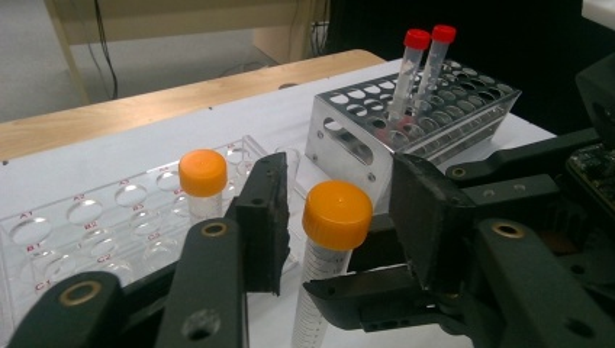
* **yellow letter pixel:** no yellow letter in this image
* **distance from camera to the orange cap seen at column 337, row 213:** 94 mm
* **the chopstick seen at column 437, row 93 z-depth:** not in frame
